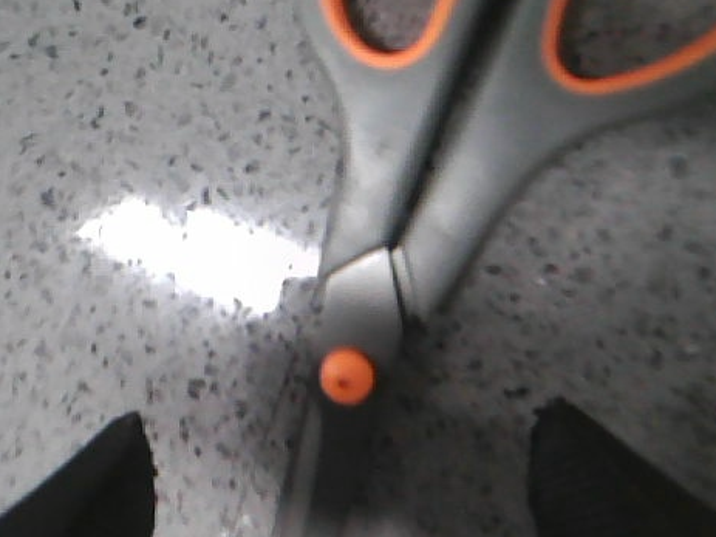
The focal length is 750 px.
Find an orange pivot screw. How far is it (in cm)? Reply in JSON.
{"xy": [348, 370], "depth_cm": 14.0}
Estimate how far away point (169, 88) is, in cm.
14.8
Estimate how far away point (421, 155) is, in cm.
13.8
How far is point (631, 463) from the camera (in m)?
0.094
